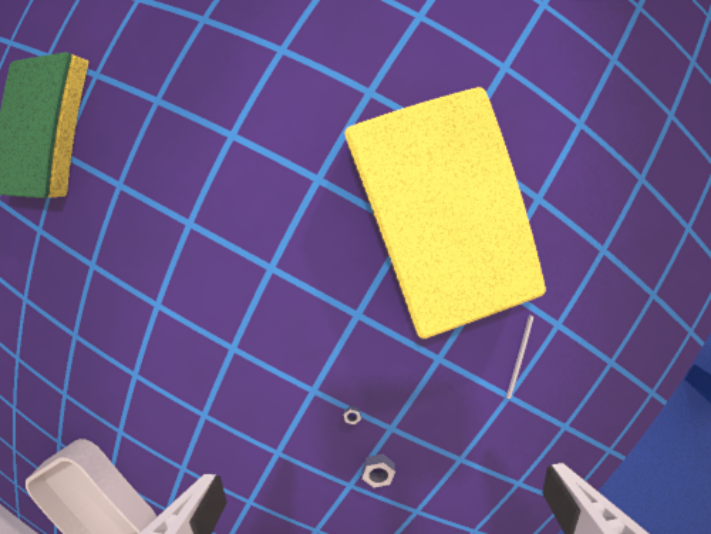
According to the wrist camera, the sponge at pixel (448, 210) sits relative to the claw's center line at 9 centimeters up.
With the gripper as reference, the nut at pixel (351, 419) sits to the left.
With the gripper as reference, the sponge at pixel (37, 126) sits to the left.
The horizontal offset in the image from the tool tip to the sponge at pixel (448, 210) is 3 centimeters right.
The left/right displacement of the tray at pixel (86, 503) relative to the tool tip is 26 centimeters left.
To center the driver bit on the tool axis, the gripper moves 9 centimeters right and 0 centimeters up.
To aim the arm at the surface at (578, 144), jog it 12 centimeters right and 13 centimeters up.
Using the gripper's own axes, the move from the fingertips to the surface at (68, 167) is 20 centimeters left, 13 centimeters up and 11 centimeters forward.
